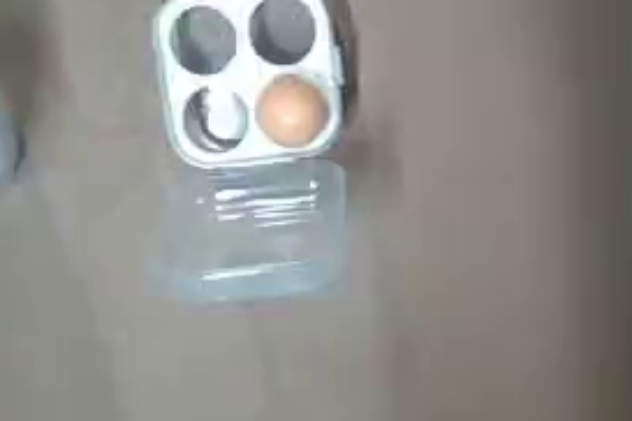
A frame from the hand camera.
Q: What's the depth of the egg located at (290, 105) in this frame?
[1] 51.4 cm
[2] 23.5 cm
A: 1
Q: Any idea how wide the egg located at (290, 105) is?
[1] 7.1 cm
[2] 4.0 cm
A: 2
